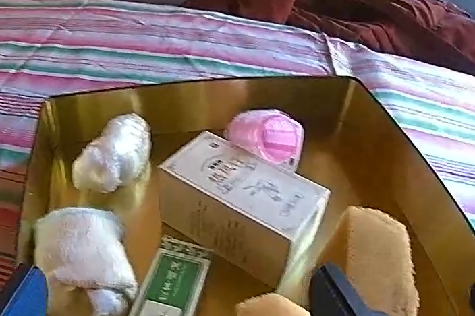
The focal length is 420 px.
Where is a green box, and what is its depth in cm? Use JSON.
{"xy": [166, 304], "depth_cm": 20.6}
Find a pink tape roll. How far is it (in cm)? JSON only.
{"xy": [268, 139], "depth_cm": 27.2}
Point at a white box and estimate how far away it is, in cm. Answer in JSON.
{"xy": [241, 203], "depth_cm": 23.6}
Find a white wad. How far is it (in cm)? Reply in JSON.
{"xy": [116, 149], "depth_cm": 29.5}
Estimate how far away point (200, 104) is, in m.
0.348
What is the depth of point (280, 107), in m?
0.360
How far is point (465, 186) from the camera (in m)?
0.325
